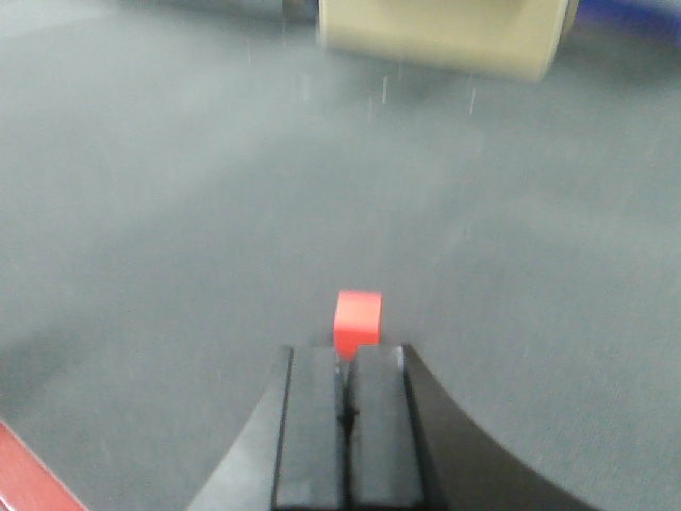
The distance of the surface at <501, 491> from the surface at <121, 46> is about 121 cm.
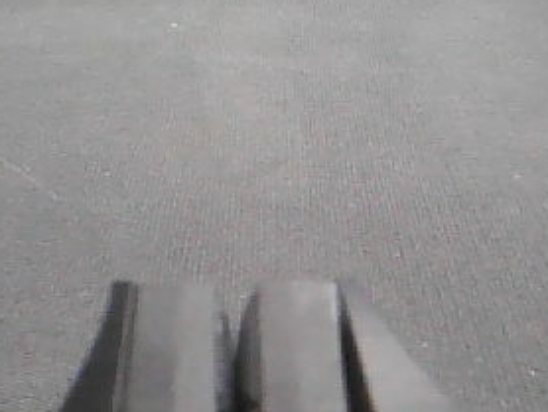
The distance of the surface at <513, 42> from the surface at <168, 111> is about 22 cm.
